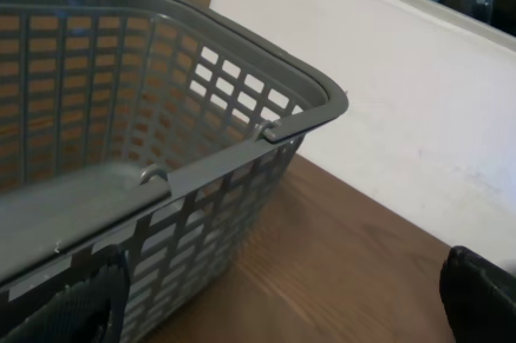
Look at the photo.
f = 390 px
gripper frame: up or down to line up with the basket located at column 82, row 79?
down
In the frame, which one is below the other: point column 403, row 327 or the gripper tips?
point column 403, row 327
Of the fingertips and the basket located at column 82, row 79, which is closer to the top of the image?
the basket located at column 82, row 79
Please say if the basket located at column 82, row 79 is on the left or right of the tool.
left
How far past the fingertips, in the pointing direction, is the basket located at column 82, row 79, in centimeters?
35.1
